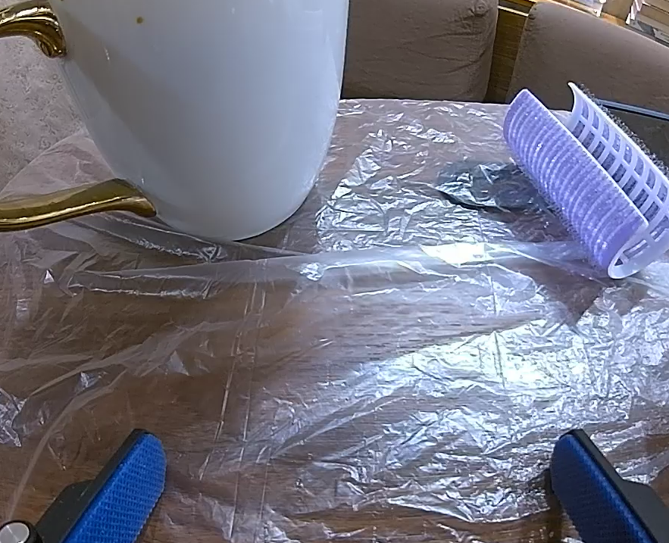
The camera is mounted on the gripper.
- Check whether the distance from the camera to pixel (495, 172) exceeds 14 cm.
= Yes
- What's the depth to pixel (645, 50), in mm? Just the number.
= 702
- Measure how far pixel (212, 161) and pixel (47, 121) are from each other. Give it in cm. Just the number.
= 121.3
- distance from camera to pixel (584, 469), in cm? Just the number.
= 8.4
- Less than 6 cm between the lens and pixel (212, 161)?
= No
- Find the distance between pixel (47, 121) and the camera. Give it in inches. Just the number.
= 40.0
